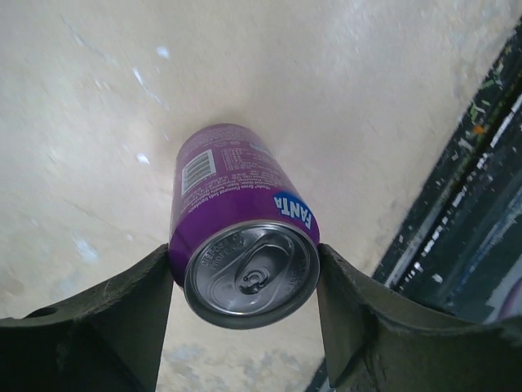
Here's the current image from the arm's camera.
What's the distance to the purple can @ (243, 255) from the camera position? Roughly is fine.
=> approx. 12 cm
